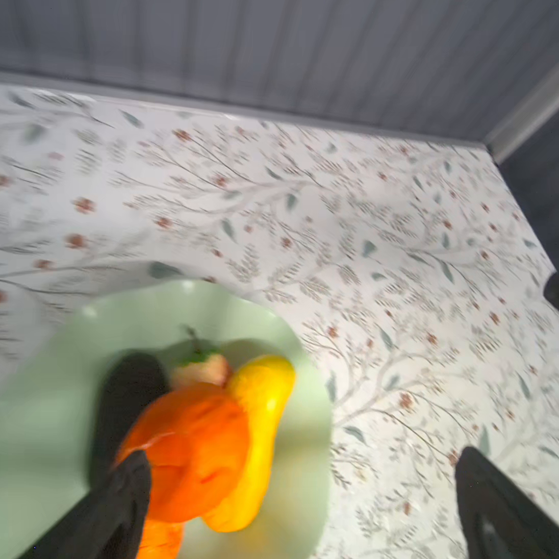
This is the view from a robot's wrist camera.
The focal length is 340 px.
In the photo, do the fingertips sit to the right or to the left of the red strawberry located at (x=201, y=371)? Right
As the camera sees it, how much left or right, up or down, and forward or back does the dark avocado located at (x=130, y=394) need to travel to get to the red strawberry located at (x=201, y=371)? Right: 44 millimetres, up: 9 millimetres and forward: 24 millimetres
